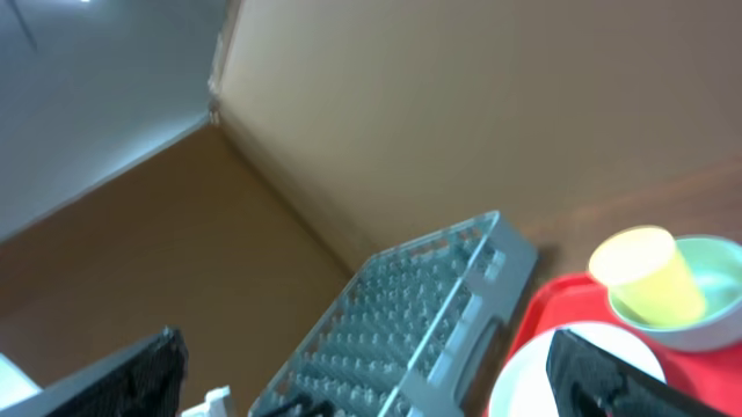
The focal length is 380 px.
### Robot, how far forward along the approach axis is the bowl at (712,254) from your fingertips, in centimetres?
The bowl at (712,254) is 24.8 centimetres ahead.

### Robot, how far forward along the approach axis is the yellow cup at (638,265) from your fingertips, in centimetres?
The yellow cup at (638,265) is 23.0 centimetres ahead.

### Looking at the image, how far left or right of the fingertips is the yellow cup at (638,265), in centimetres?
Just about 25.6 centimetres right.

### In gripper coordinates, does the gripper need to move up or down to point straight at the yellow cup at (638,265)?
Shift down.

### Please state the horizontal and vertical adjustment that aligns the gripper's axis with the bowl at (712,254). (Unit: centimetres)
Move 34.0 centimetres right and 12.5 centimetres down.

